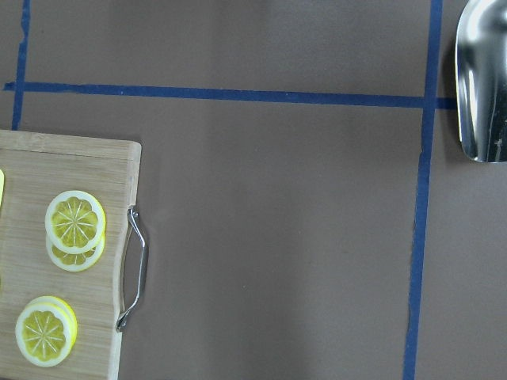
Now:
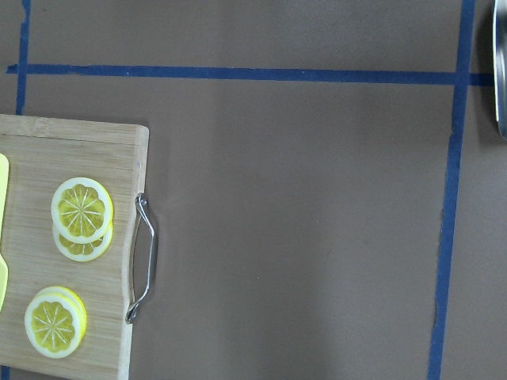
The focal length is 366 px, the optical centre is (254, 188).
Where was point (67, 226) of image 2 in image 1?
[60, 237]
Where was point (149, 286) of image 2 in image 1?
[139, 296]
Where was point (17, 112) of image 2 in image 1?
[13, 127]
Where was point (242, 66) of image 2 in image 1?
[230, 87]
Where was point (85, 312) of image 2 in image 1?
[76, 321]
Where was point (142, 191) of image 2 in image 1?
[133, 203]
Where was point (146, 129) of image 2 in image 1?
[139, 145]
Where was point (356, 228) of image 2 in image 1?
[336, 239]
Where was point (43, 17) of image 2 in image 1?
[41, 38]
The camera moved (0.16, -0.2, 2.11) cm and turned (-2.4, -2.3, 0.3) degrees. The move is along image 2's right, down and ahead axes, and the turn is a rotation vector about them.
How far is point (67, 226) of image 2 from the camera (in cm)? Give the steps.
Same point in image 1: (60, 237)
Lens distortion: small
With the camera's turn undone = (60, 237) rotated by (2.4, 2.3, -0.3) degrees = (80, 222)
Parallax in x = 80 - 67 = 13 px
Pixels from centre = 80 - 254 = -174 px
Depth = (focal length × move right - pixels from centre × move ahead) / parallax = (366 × 0.16 - (-174) × 2.11) / 13 = (58.56 - (-367.14)) / 13 = 425.7 / 13 = 32.7 cm
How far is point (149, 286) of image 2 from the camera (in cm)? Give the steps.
Same point in image 1: (139, 296)
Lens distortion: small
With the camera's turn undone = (139, 296) rotated by (2.4, 2.3, -0.3) degrees = (157, 279)
Parallax in x = 157 - 149 = 8 px, too small to triangulate
Depth ≈ 33.7 cm
